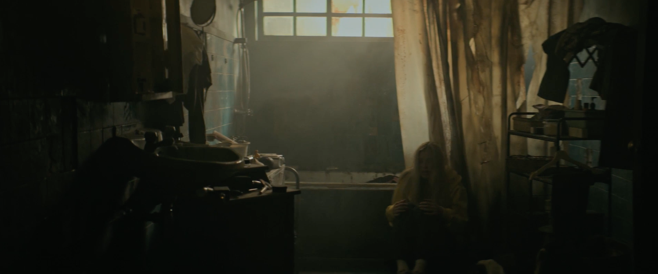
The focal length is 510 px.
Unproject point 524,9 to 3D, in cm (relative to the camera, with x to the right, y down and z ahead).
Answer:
(127, -82, 331)

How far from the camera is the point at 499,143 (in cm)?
341

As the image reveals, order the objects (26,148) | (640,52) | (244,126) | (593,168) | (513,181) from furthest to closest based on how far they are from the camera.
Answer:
(244,126) > (513,181) > (593,168) > (640,52) > (26,148)

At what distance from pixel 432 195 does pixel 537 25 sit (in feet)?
4.27

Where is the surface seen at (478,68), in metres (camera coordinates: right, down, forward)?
(0.97, -0.45, 3.32)

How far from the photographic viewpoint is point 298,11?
459 centimetres

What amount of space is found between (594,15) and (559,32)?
0.41 metres

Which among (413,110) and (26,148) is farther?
(413,110)

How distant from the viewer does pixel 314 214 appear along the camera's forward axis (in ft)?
13.3

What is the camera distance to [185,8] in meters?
2.79

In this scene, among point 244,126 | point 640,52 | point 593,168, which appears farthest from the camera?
point 244,126

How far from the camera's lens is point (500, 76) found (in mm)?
3338

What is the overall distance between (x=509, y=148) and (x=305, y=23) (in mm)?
2161

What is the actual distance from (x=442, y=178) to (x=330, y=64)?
1.72 metres

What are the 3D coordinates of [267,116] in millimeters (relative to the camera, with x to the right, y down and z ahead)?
(-559, -185, 4637)

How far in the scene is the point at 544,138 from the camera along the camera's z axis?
9.34ft

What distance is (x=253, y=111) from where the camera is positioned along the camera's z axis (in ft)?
15.2

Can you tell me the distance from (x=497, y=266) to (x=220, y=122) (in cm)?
205

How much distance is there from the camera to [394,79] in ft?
14.7

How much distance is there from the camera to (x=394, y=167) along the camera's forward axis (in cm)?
461

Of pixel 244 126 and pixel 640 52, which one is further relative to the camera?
pixel 244 126

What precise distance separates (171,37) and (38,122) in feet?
2.87

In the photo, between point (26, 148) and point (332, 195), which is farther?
point (332, 195)
